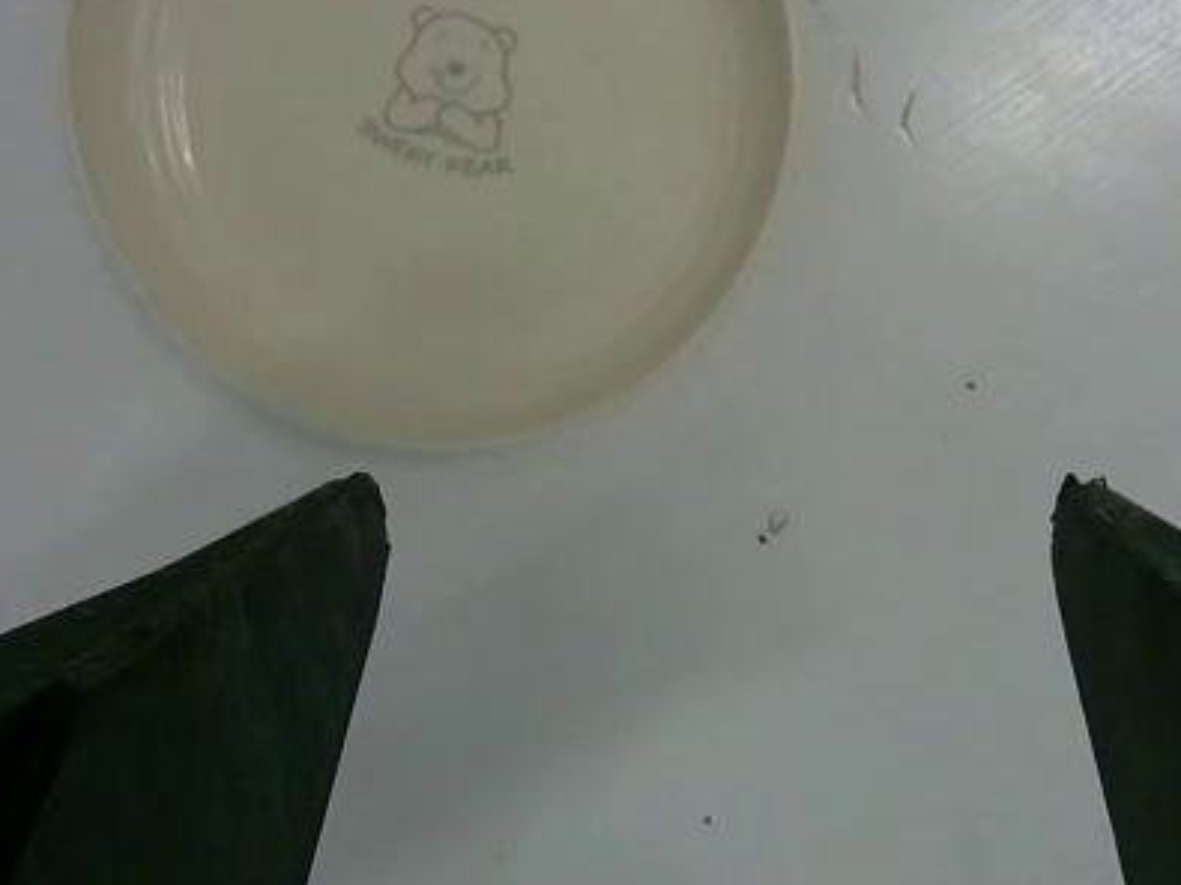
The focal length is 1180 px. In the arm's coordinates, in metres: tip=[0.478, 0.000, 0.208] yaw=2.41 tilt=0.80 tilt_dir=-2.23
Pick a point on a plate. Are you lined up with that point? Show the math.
Plate: at (435, 70)
Where the gripper would land, going straight down: (788, 376)
Offset right in the image ≈ -0.099 m
Offset up in the image ≈ 0.087 m
Image right, in the arm's axes = (cos(yaw), sin(yaw)) = (cos(2.41), sin(2.41)) = (-0.744, 0.668)
Image up, in the arm's axes = (-sin(yaw), cos(yaw)) = (-0.668, -0.744)
Move = offset right × image right + offset up × image up = -0.099 × (-0.744, 0.668) + 0.087 × (-0.668, -0.744) = (0.016, -0.131) m
Target = tip + move = (0.478, 0.000) + (0.016, -0.131) = (0.494, -0.131) m
Distance to move = √(0.016² + (-0.131)²) = 0.132 m
Lined up (within 0.02 m)? 0.132 ≥ 0.02, so no
